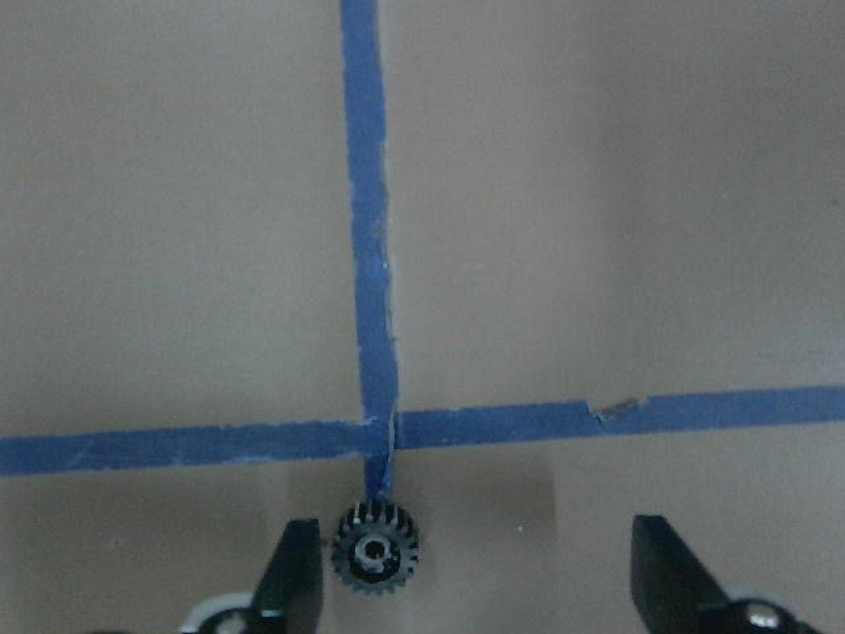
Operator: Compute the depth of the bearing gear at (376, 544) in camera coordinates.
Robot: Roughly 15.7 cm from the viewpoint.
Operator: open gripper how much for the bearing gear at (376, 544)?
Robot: About 2.1 cm.
